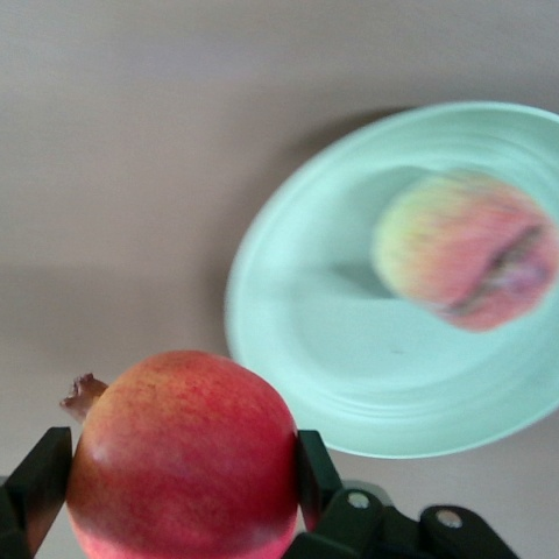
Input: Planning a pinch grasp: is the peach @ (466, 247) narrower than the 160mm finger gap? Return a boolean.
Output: true
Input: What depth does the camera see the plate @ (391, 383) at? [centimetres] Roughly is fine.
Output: 30cm
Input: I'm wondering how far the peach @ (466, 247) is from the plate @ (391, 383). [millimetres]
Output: 136mm
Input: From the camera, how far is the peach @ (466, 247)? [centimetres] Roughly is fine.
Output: 19cm
